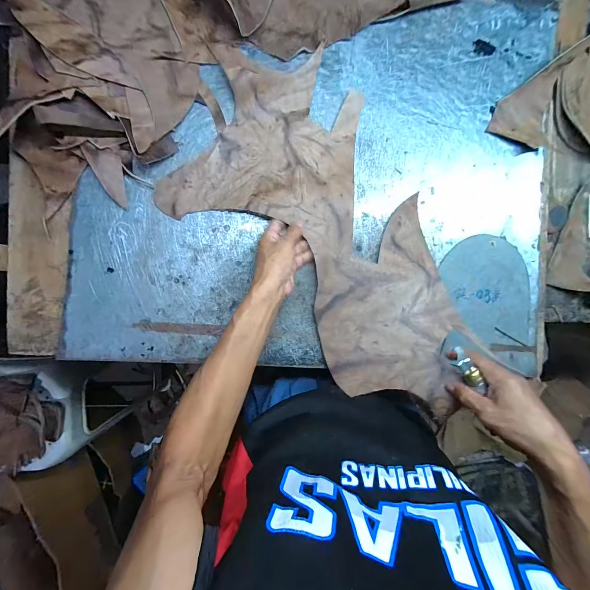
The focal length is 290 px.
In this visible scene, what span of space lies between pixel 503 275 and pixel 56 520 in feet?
4.941

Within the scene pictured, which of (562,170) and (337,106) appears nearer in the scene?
(337,106)

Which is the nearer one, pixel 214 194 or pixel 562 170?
pixel 214 194

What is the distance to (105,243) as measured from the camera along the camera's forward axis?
434 millimetres

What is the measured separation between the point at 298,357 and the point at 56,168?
0.451 m

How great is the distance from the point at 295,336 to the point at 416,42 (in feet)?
1.696

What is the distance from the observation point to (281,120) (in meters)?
0.455

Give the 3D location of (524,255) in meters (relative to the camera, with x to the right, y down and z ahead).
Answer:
(0.392, -0.067, 0.501)

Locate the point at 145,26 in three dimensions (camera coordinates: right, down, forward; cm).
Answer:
(-20.5, -36.7, 40.1)

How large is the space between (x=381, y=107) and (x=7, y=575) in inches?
60.78

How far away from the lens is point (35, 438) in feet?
2.205

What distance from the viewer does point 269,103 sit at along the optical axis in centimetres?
44.7

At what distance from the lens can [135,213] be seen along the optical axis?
440 millimetres

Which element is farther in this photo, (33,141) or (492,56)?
(492,56)

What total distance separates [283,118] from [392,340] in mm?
386

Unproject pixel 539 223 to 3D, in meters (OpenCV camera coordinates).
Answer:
(0.422, -0.123, 0.506)

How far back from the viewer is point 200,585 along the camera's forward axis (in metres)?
0.202

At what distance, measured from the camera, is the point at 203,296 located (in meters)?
0.457

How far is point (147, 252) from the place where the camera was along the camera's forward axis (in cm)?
44.5

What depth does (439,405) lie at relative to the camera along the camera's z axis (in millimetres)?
405

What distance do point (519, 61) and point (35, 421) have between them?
120.4cm
